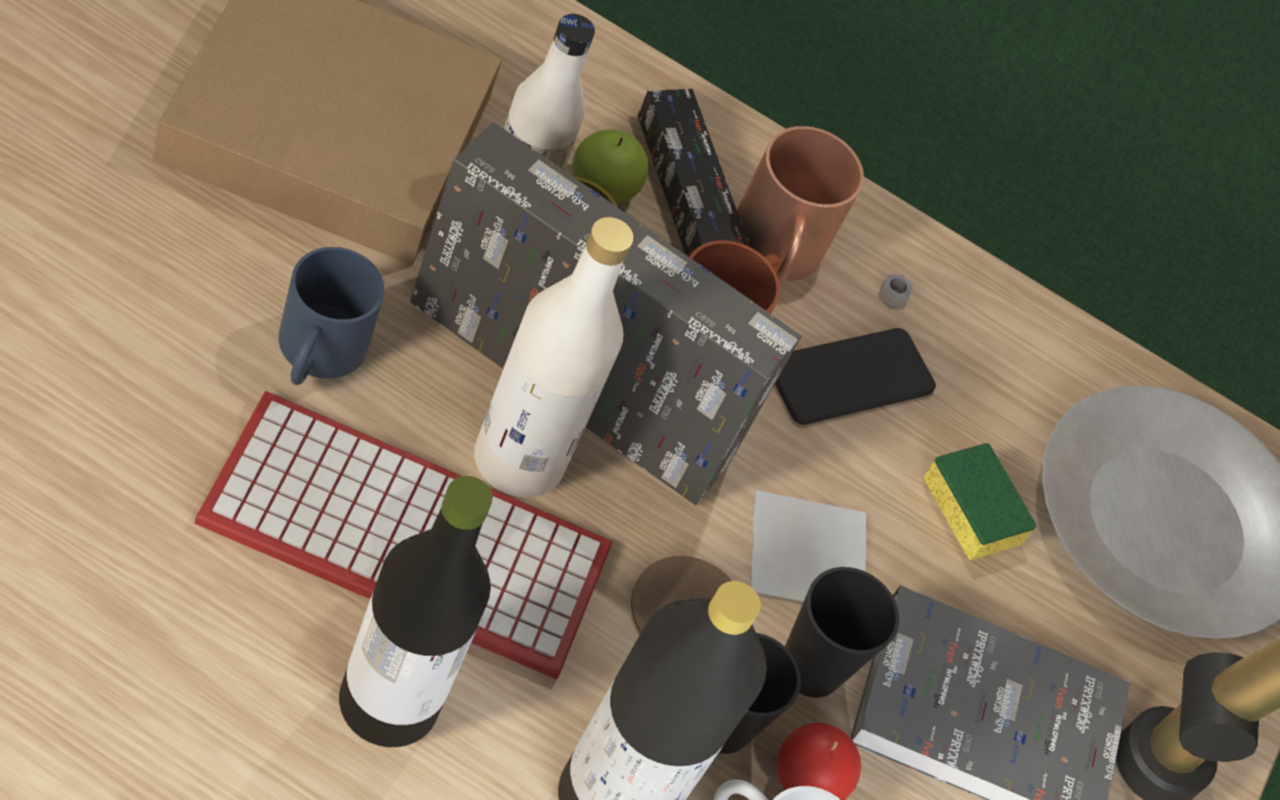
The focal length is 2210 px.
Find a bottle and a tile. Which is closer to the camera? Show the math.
Bottle: pixel (672, 701), depth ≈ 144.1 cm
Tile: pixel (802, 543), depth ≈ 182.0 cm
Comparison: 144.1 < 182.0
Closer: bottle
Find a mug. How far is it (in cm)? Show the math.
Location: (333, 296)
Edge pixels: (317, 376), (345, 249)
Apparent size = √((345 - 317)² + (376 - 249)²) = 130 px
Real size ≈ 10.4 cm
Depth = focal length · real size / apparent size = 2210 · 10.4 / 130 = 176.8 cm
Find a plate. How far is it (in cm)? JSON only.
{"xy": [1168, 509], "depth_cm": 194.1}
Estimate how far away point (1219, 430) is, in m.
1.99
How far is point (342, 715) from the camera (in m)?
1.63
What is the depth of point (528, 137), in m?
1.82
